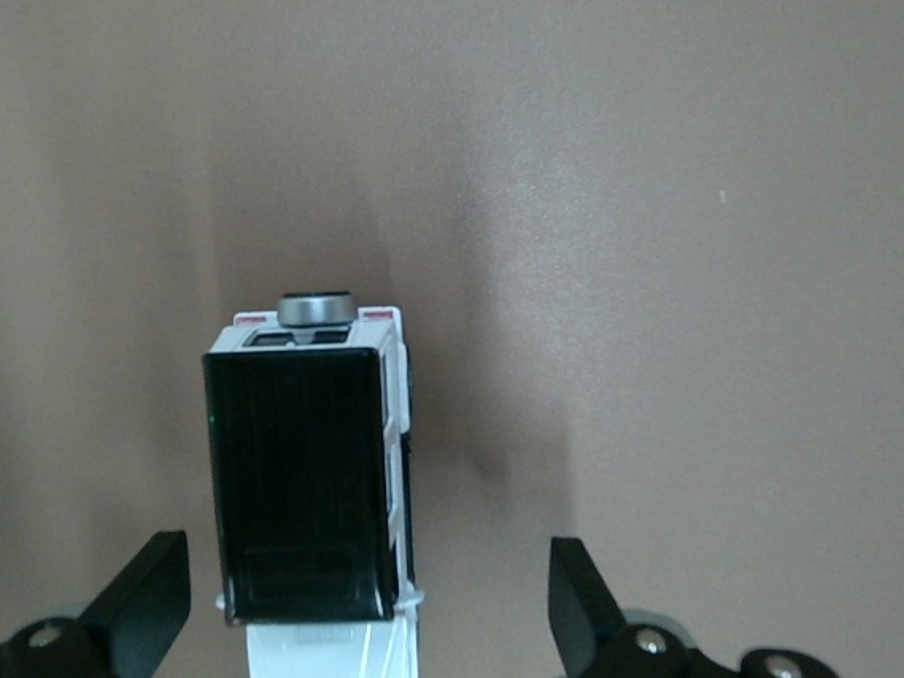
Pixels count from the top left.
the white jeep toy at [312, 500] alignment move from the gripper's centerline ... left by 0.5 inches / up by 0.9 inches
